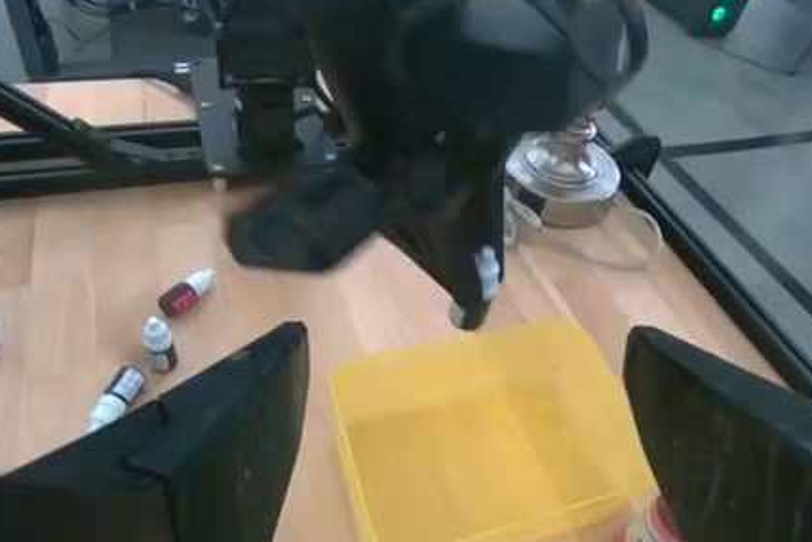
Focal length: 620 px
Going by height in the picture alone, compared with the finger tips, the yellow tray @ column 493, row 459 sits lower.
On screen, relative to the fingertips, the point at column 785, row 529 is lower.
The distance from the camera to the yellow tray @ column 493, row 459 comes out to 16.9 inches.
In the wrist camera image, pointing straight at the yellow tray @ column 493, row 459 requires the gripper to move down.
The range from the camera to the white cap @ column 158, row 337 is 16.5 inches.
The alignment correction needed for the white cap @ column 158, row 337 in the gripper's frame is 7.2 inches to the left and 5.6 inches down.
